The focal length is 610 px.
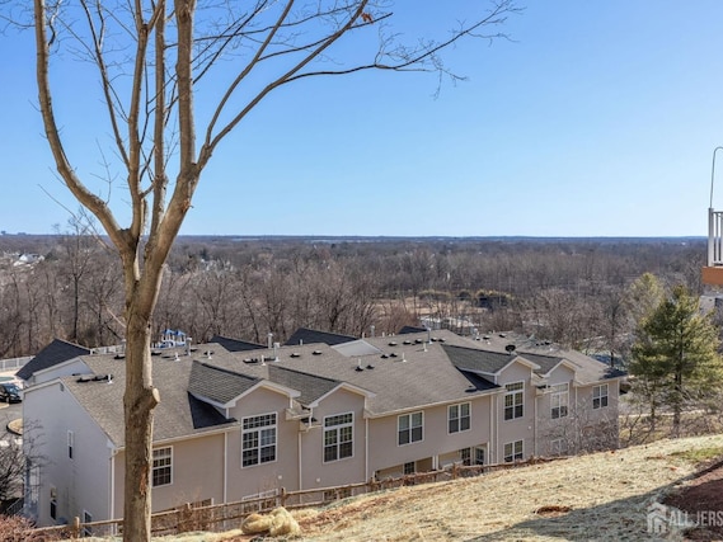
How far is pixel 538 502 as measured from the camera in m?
8.02

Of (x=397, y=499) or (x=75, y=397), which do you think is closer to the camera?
(x=397, y=499)

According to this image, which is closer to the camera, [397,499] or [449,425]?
[397,499]

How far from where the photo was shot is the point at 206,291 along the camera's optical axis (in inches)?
1912

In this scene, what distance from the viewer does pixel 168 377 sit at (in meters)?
18.0

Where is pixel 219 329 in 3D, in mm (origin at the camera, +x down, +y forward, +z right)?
(4387, 46088, -10657)

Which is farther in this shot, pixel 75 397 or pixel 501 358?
pixel 501 358

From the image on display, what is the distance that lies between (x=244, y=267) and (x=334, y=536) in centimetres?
5487

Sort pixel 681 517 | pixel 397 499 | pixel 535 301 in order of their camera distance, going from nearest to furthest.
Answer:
pixel 681 517, pixel 397 499, pixel 535 301

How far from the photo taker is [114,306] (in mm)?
46197

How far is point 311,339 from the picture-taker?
29.3 metres

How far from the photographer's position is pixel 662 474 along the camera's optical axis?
8.53m

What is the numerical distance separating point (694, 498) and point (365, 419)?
12807mm

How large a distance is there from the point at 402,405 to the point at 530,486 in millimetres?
10680

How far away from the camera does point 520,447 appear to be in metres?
23.2

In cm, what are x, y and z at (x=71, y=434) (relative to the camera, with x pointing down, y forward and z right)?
(443, 1669, -782)

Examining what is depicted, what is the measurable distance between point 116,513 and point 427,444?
979cm

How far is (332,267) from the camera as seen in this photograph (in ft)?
195

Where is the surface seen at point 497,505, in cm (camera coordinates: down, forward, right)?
(317, 822, 184)

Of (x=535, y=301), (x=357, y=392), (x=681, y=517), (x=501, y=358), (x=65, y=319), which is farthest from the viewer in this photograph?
(x=535, y=301)

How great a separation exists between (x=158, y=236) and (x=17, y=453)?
16294 millimetres

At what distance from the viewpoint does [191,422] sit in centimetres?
1631

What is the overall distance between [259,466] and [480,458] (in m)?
8.67
